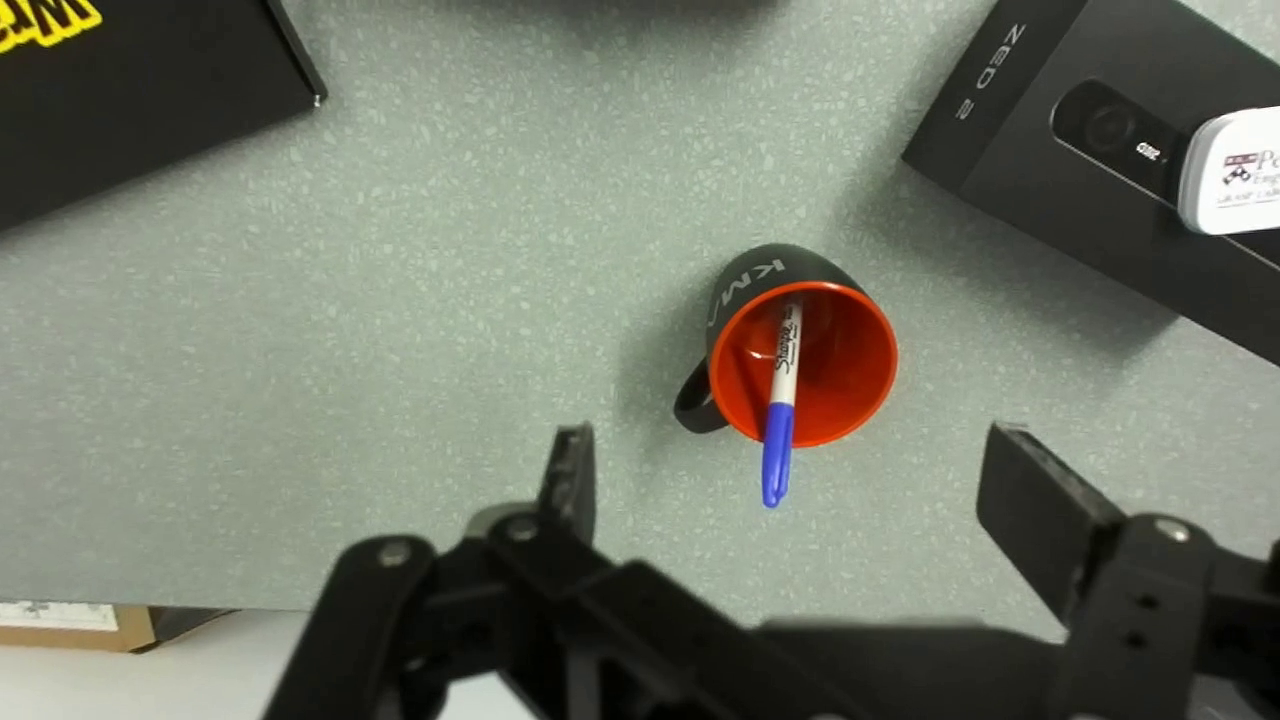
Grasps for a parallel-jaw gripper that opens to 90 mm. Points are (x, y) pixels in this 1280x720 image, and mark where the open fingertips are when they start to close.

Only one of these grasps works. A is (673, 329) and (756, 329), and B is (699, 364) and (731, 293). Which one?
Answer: A

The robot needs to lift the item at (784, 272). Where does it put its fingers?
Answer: [[668, 396], [819, 453]]

